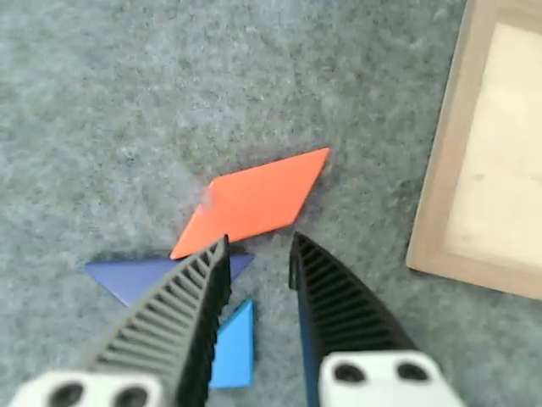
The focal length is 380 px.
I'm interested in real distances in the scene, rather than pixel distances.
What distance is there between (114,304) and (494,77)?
187mm

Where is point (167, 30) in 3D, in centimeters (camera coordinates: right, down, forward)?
(-4.1, -6.9, 15.3)

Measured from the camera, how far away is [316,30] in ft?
0.520

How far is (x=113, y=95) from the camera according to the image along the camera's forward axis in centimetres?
15.1

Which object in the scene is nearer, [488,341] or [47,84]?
[47,84]

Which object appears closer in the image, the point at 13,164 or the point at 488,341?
the point at 13,164

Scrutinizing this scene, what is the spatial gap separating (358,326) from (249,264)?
7.4 centimetres

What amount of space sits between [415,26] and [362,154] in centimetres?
5.8

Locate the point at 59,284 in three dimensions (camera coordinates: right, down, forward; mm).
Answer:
(-83, 32, 152)

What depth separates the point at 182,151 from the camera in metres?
0.155

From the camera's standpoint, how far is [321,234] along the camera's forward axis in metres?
0.162

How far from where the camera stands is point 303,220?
6.34 inches

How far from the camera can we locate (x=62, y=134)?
14.9 centimetres

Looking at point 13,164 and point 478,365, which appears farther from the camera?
point 478,365

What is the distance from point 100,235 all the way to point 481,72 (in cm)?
17.4

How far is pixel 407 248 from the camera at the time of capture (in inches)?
6.53

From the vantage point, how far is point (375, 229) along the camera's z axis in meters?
0.164

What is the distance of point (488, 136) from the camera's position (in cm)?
16.8

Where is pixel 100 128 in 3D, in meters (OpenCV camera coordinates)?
(-0.066, -0.029, 0.151)

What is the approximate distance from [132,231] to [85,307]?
36 millimetres

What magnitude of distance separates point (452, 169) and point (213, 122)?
0.343 feet
